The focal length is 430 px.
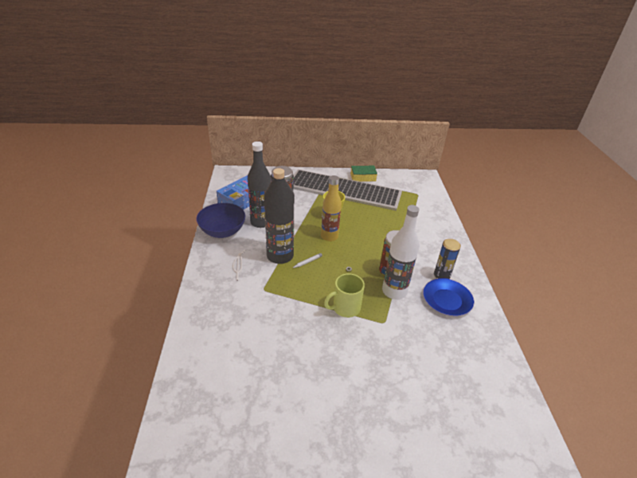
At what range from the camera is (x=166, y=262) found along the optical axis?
2.362 metres

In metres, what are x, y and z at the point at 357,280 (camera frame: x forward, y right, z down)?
(1.215, 0.108, 0.115)

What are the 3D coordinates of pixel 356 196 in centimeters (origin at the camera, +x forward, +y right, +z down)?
(165.7, 14.4, -16.2)

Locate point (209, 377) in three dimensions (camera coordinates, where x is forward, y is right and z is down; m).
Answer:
(1.053, -0.263, 0.335)

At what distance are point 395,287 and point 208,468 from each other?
66.0 centimetres

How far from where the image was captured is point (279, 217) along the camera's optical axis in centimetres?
125.1

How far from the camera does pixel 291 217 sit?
4.199ft

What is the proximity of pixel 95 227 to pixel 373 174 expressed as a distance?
1749 mm

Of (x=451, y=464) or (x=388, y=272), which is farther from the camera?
(x=388, y=272)

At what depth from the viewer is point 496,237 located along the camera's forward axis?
266.7cm

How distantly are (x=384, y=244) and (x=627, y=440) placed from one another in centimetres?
134.7

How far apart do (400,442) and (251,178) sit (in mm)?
868

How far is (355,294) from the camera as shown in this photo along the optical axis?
115.7cm

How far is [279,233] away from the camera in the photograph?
1.289 metres

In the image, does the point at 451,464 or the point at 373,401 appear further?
the point at 373,401

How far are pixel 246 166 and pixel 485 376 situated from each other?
3.980ft

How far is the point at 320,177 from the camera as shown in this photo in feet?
5.726

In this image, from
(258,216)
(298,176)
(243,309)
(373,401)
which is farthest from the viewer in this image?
(298,176)

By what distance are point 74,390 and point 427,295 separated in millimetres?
1470

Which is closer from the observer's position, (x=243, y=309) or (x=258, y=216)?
(x=243, y=309)

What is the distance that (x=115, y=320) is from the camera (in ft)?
6.709

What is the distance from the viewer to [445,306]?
1.260 metres

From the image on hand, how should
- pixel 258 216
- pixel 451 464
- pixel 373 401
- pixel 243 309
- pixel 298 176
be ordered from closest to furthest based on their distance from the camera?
pixel 451 464
pixel 373 401
pixel 243 309
pixel 258 216
pixel 298 176
